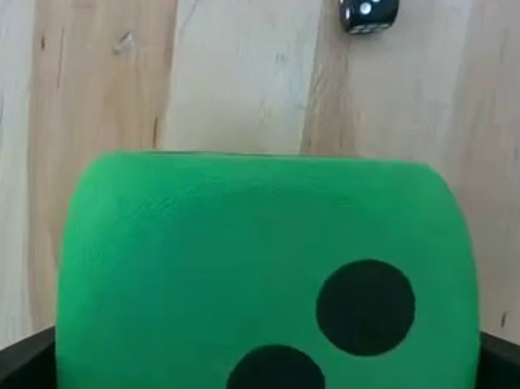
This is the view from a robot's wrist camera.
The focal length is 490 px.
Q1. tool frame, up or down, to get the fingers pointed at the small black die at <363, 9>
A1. up

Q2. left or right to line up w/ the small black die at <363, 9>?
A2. right

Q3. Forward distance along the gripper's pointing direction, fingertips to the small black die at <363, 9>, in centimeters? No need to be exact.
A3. 5

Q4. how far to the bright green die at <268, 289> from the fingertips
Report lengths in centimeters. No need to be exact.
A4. 3

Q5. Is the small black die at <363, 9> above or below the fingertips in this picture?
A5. above

